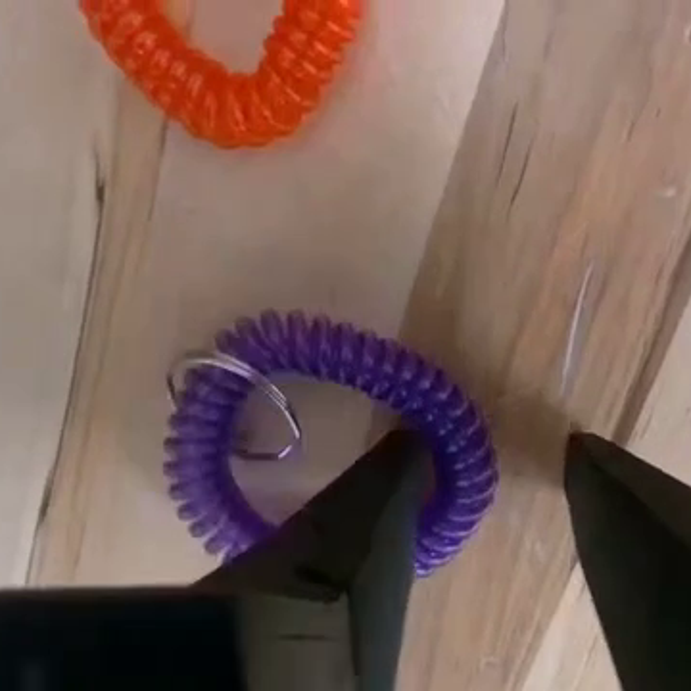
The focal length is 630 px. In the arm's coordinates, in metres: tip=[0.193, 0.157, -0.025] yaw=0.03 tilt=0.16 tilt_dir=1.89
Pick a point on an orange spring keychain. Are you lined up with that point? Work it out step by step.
Orange spring keychain: at (242, 108)
Where the gripper would land: (499, 454)
Gap right in the image: about -0.035 m
Gap up in the image: about 0.055 m
Image right, in the arm's axes = (cos(yaw), sin(yaw)) = (cos(0.03), sin(0.03)) = (1.000, 0.030)
Image up, in the arm's axes = (-sin(yaw), cos(yaw)) = (-0.030, 1.000)
Move = gap right * image right + gap up * image up = -0.035 * (1.000, 0.030) + 0.055 * (-0.030, 1.000) = (-0.037, 0.054) m
New position = tip + move = (0.193, 0.157) + (-0.037, 0.054) = (0.156, 0.211) m
Length of the move = sqrt((-0.037)^2 + 0.054^2) = 0.065 m
Lined up (within 0.02 m)? 0.065 >= 0.02, so no
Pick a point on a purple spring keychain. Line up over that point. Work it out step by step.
Purple spring keychain: at (319, 348)
Where the gripper would land: (499, 454)
Gap right in the image: about -0.026 m
Gap up in the image: about 0.023 m
Image right, in the arm's axes = (cos(yaw), sin(yaw)) = (cos(0.03), sin(0.03)) = (1.000, 0.030)
Image up, in the arm's axes = (-sin(yaw), cos(yaw)) = (-0.030, 1.000)
Move = gap right * image right + gap up * image up = -0.026 * (1.000, 0.030) + 0.023 * (-0.030, 1.000) = (-0.027, 0.022) m
New position = tip + move = (0.193, 0.157) + (-0.027, 0.022) = (0.166, 0.179) m
Length of the move = sqrt((-0.027)^2 + 0.022^2) = 0.035 m
Already lined up (within 0.02 m)? 0.035 >= 0.02, so no
